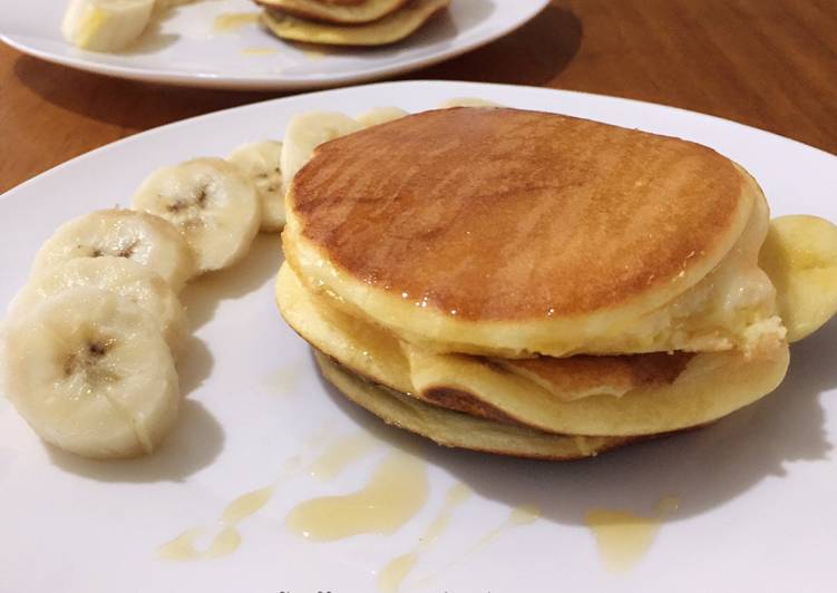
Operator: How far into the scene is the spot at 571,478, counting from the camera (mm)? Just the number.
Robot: 234
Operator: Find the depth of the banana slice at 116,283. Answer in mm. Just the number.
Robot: 263
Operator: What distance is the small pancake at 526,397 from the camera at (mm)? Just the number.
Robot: 226
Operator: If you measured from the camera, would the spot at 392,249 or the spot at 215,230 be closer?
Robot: spot at 392,249
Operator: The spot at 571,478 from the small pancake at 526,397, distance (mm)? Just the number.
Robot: 20
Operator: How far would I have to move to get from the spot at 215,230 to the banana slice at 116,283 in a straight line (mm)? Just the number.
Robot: 35
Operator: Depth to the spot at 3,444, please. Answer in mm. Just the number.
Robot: 240
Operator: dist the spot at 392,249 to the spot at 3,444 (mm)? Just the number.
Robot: 83
